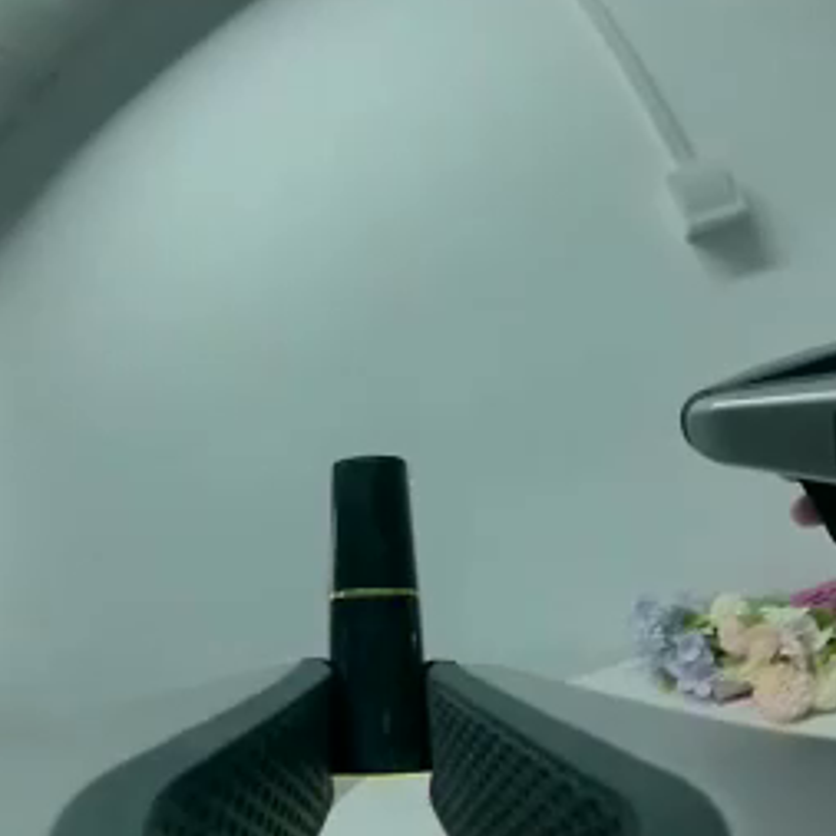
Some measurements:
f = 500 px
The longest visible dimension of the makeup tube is 7 centimetres.
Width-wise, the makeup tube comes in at 2 centimetres.
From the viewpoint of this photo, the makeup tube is 11 centimetres away.
